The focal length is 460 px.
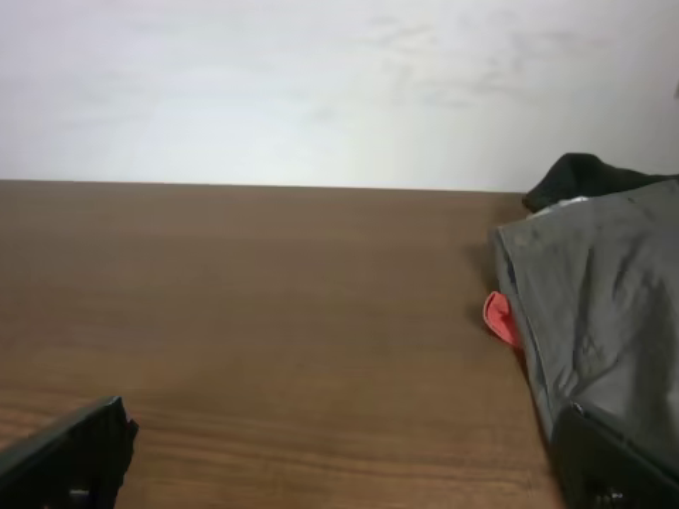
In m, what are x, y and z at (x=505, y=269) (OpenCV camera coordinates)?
(0.146, 0.013, 0.401)

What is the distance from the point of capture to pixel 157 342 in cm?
36.9

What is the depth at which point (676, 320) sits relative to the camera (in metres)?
0.28

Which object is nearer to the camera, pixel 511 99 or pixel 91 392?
pixel 91 392

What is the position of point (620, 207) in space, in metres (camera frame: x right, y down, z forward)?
(0.257, -0.043, 0.416)

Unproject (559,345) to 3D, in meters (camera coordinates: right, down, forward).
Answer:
(0.155, 0.064, 0.322)

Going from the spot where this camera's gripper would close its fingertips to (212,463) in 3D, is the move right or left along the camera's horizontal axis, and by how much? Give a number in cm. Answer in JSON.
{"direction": "left", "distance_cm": 7.6}

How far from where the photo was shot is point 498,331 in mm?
362

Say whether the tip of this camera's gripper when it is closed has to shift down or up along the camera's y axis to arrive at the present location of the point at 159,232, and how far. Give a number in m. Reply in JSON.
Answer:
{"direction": "up", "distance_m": 0.060}

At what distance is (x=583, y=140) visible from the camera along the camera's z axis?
0.57 metres

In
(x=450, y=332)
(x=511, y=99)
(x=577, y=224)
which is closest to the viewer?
(x=450, y=332)

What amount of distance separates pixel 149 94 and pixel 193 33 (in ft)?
0.33

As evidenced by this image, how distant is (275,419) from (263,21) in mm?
449

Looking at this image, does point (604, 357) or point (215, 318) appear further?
point (215, 318)

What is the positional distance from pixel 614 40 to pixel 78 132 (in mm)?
683

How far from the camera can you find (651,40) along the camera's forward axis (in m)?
0.51

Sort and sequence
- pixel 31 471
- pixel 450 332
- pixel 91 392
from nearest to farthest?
pixel 31 471
pixel 91 392
pixel 450 332

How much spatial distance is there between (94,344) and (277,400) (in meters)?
0.17

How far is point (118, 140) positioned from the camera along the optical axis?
62.9 cm

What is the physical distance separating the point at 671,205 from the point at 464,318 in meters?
0.23

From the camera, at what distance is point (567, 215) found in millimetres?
418

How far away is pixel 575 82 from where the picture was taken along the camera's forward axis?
537mm

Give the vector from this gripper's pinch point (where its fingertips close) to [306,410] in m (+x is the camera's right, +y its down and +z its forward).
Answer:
(-0.022, 0.070, 0.213)

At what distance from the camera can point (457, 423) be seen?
29.7cm

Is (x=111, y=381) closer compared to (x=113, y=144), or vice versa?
(x=111, y=381)

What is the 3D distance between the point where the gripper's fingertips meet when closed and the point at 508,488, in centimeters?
21.4

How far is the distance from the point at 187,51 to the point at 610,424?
1.981 feet
